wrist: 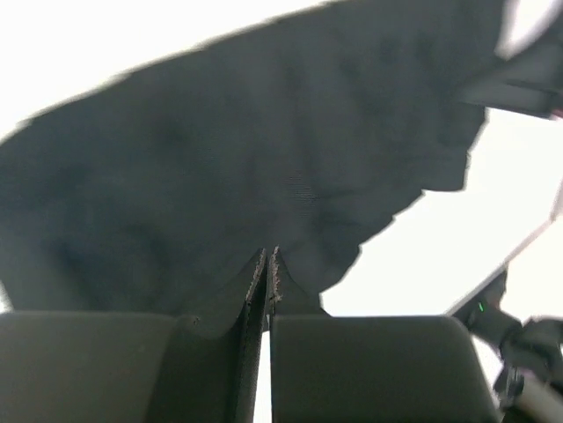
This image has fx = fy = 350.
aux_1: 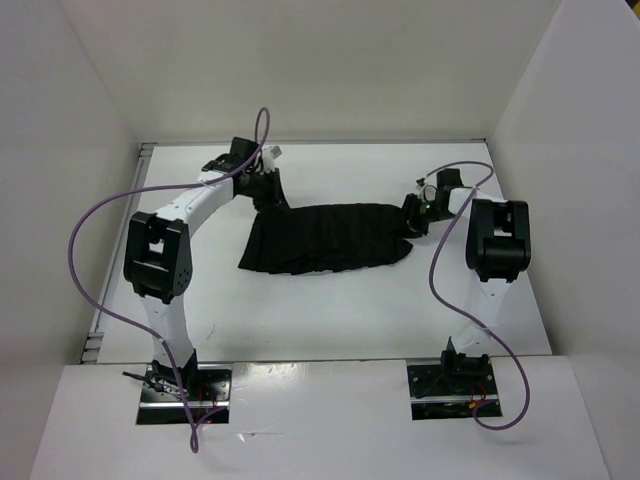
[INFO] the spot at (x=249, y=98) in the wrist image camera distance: 0.232 m
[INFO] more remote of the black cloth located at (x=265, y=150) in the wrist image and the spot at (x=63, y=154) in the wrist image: the black cloth located at (x=265, y=150) in the wrist image
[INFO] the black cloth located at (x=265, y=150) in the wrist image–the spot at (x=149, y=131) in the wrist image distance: 0.083 m
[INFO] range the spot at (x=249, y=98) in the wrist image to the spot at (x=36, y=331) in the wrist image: 0.219 m
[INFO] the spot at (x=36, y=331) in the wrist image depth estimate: 0.033 m
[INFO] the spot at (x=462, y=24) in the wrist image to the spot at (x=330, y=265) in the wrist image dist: 0.265 m
